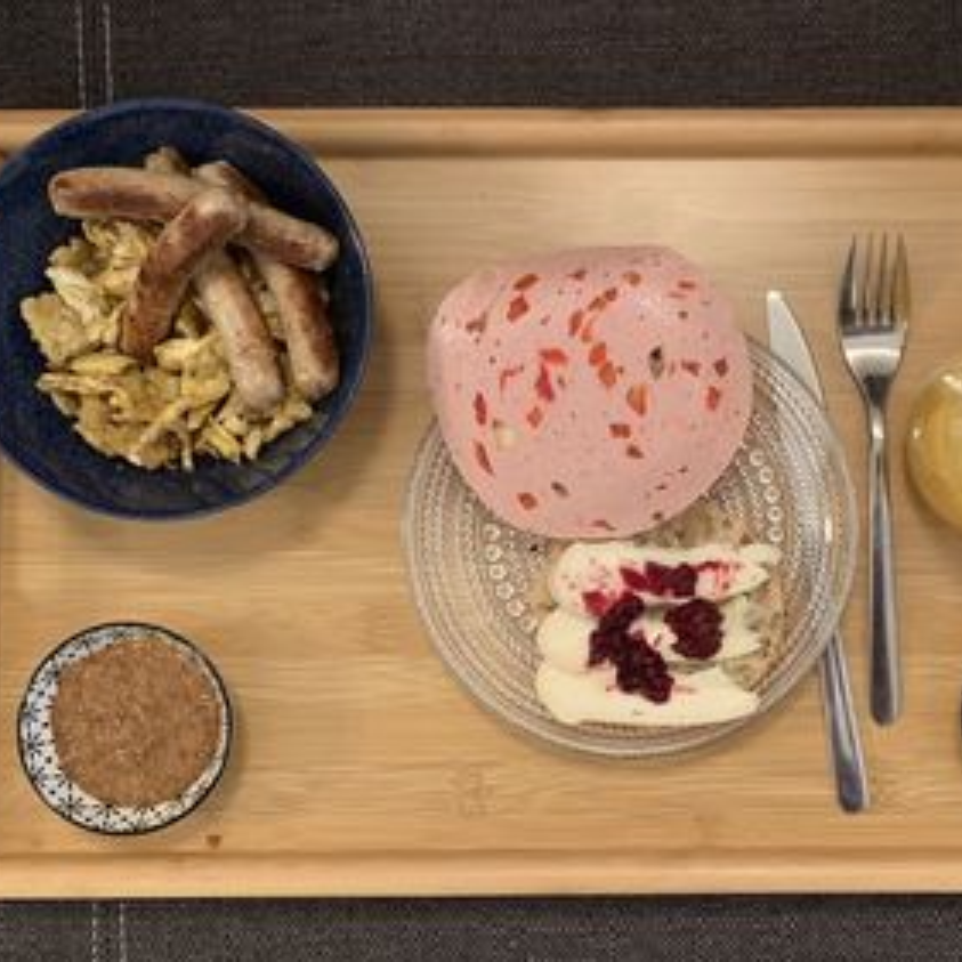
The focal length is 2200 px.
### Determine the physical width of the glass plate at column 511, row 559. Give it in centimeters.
The glass plate at column 511, row 559: about 17.2 centimeters.

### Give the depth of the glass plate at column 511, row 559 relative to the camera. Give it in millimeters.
859 millimeters or so.

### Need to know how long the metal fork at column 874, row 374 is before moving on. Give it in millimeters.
About 190 millimeters.

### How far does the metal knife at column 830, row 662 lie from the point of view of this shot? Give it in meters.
0.854 meters from the camera.

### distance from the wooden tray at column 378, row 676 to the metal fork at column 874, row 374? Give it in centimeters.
approx 22.7 centimeters

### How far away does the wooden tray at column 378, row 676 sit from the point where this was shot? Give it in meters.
The camera is 0.862 meters from the wooden tray at column 378, row 676.

